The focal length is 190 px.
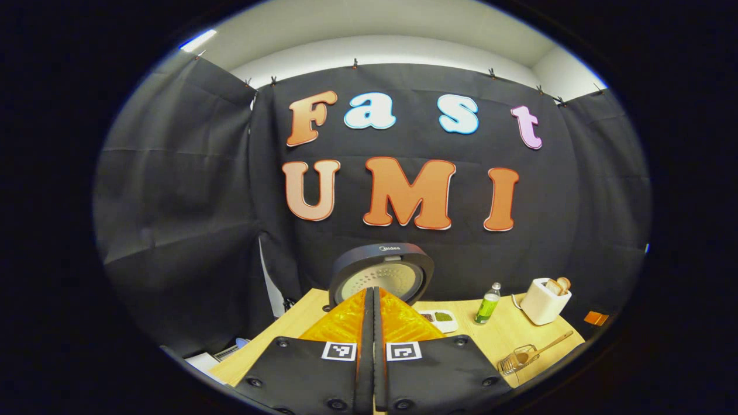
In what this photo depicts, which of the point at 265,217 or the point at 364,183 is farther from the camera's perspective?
the point at 265,217

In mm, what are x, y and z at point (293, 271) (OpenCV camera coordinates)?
(-484, 463, 1060)

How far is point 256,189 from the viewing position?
92.7 cm

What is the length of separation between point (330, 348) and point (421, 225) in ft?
2.333

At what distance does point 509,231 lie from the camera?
61.4 cm

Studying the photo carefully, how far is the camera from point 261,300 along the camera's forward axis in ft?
2.985

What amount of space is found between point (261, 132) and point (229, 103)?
0.321 meters

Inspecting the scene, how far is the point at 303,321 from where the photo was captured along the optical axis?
566 millimetres

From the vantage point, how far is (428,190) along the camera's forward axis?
2.331 feet

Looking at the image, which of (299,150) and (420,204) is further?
(299,150)

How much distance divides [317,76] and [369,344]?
1226mm

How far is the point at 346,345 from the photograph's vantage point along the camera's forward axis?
66 millimetres

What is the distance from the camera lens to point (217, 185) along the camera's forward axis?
672mm

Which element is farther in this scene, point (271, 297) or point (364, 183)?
point (271, 297)

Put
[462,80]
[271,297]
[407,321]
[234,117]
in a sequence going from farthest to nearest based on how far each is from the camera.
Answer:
[271,297], [234,117], [462,80], [407,321]

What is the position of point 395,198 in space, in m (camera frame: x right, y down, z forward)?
(0.108, -0.042, 0.753)

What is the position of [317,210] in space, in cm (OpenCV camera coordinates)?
(-24.7, 1.7, 86.8)

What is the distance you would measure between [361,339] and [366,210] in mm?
723

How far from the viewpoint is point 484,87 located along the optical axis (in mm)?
567

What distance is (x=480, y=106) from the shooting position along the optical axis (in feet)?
1.966

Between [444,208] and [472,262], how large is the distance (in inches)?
11.60

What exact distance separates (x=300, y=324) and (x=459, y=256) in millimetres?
707

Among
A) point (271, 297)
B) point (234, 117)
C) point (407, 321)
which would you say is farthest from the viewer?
point (271, 297)
